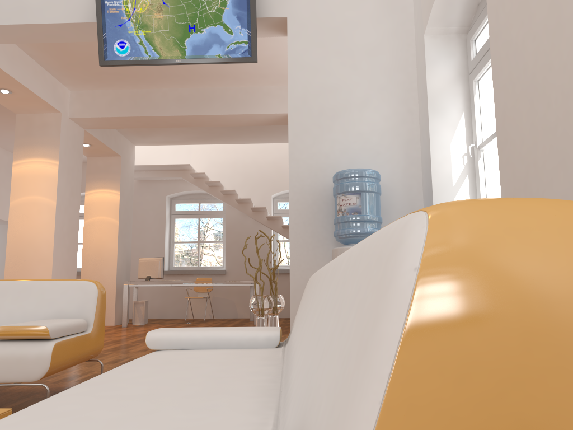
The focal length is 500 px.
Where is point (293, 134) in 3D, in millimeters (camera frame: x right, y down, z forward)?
(60, -695, 4263)

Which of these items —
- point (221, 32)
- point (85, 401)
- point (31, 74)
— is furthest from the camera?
point (31, 74)

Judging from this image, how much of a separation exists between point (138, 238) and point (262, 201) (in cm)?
279

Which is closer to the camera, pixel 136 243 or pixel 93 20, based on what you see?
pixel 93 20

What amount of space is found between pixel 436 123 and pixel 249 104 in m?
3.51

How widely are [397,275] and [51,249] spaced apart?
273 inches

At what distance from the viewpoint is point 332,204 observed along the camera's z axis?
416 centimetres

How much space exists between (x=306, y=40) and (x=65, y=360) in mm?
3221

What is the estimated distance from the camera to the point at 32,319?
2.92 metres

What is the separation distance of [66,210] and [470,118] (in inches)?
213

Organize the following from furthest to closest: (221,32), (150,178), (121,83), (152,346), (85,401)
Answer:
(150,178) > (121,83) > (221,32) > (152,346) > (85,401)

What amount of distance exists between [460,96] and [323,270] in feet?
10.6

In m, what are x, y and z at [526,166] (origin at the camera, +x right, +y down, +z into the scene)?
(1.07, -0.22, 2.22)

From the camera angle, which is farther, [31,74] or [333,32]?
[31,74]

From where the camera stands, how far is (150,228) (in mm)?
10702

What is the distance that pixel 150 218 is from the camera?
10735 millimetres

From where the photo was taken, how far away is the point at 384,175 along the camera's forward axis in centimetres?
418

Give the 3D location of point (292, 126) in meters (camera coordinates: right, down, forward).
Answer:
(0.06, -0.76, 4.27)

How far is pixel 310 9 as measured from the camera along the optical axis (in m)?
4.43

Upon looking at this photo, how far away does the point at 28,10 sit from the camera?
14.8ft

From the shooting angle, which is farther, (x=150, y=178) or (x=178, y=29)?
(x=150, y=178)

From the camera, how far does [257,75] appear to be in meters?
6.58

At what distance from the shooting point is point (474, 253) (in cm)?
31
